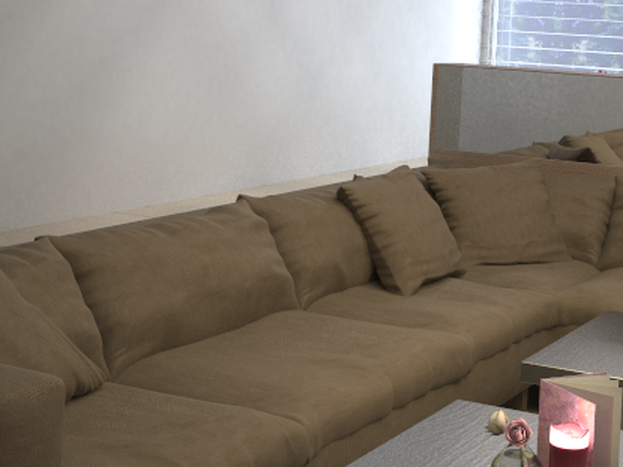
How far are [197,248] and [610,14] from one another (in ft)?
28.8

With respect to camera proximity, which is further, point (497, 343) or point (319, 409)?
point (497, 343)

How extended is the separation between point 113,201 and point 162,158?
0.48 m

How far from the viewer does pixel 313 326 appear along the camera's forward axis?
3.43 meters

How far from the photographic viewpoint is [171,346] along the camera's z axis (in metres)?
3.17

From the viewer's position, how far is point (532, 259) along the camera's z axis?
436cm

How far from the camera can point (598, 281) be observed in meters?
4.13

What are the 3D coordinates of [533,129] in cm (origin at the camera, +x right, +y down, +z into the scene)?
(82, -37, 487)

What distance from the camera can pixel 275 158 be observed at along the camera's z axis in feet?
29.7

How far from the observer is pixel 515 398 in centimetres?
406

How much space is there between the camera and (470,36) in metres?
11.7

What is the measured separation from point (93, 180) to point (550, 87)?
3.34m

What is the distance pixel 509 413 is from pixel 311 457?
0.40m

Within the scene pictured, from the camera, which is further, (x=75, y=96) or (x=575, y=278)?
(x=75, y=96)

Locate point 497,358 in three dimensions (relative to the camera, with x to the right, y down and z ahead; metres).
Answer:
(0.50, 0.33, 3.67)

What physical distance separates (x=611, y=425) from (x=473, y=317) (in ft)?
4.35

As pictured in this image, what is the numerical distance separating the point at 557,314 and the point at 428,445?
61.9 inches

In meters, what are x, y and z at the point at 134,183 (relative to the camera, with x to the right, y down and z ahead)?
(-1.01, -0.29, 7.75)

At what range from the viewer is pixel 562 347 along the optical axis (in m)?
3.26

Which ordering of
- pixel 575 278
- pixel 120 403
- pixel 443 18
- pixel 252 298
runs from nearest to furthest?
1. pixel 120 403
2. pixel 252 298
3. pixel 575 278
4. pixel 443 18

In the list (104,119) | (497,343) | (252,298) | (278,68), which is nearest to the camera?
(252,298)

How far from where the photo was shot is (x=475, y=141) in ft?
16.4
